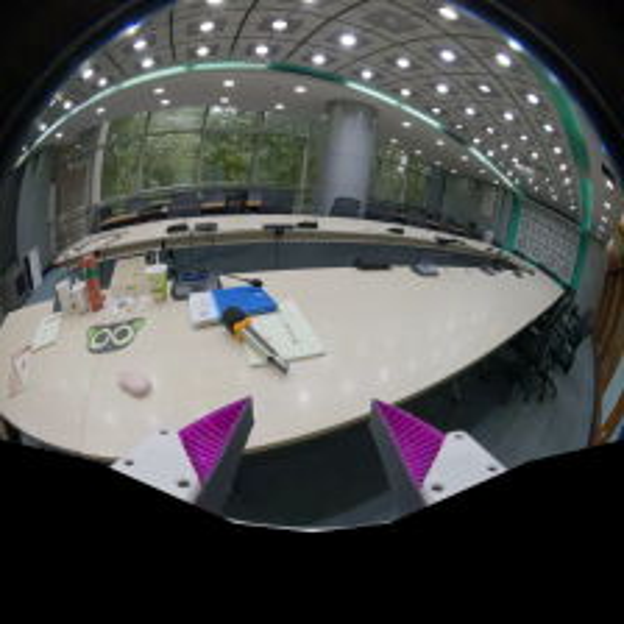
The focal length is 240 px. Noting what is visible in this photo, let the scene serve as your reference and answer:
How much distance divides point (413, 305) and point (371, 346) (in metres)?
0.433

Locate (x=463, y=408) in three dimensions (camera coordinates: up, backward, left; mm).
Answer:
(-705, -1416, -1102)

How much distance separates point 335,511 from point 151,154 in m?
6.112

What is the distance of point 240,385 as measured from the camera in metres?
0.534

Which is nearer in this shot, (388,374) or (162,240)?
(388,374)

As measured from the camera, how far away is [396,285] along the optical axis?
121.0 centimetres

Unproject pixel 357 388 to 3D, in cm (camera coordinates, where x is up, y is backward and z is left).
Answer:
(-19.0, -57.4, -11.2)

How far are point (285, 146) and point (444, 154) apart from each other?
181.25 inches

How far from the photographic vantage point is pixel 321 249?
3.444m

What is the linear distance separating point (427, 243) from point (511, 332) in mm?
2116

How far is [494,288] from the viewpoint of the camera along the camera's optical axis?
1560 mm

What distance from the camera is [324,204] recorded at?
4.140 metres

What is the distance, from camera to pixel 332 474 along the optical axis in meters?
1.084

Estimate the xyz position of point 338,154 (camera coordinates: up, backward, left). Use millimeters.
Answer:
(2737, -3611, -455)

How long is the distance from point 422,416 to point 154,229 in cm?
267.3

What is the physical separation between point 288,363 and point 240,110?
5.784 meters

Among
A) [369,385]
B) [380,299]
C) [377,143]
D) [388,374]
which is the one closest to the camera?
[369,385]

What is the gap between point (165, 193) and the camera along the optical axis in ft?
13.253

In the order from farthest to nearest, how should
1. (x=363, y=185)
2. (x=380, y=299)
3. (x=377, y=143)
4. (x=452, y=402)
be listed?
1. (x=377, y=143)
2. (x=363, y=185)
3. (x=452, y=402)
4. (x=380, y=299)

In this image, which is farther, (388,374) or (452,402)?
(452,402)

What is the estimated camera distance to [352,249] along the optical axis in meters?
3.682

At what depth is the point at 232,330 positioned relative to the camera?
65.9 centimetres

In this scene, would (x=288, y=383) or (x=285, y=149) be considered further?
(x=285, y=149)
